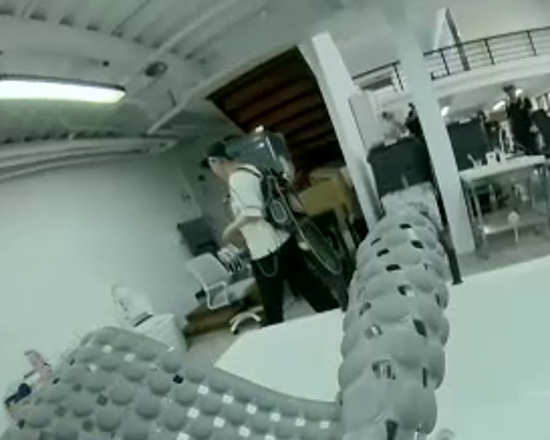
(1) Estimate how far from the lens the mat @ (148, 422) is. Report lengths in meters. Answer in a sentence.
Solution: The distance from the camera to the mat @ (148, 422) is 0.25 m.
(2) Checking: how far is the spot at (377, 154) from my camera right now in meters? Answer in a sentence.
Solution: In camera coordinates, the spot at (377, 154) has a depth of 3.22 m.
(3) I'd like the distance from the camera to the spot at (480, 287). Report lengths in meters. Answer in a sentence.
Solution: The distance between the lens and the spot at (480, 287) is 0.75 m.
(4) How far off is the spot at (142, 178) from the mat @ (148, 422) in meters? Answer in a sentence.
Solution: In the real scene, the mat @ (148, 422) and the spot at (142, 178) are separated by 4.83 m, point to point.
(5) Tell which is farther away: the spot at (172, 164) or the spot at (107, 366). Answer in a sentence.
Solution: Checking the spot at (172, 164) against the spot at (107, 366), the farther from the camera turns out to be the spot at (172, 164).
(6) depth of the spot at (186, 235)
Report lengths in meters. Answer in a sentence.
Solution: The spot at (186, 235) appears at a camera distance of 4.84 m.
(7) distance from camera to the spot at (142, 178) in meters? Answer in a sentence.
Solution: In this image, the depth of the spot at (142, 178) is roughly 4.65 m.
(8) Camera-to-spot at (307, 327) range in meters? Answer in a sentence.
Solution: The camera sees the spot at (307, 327) at a depth of 1.04 m.
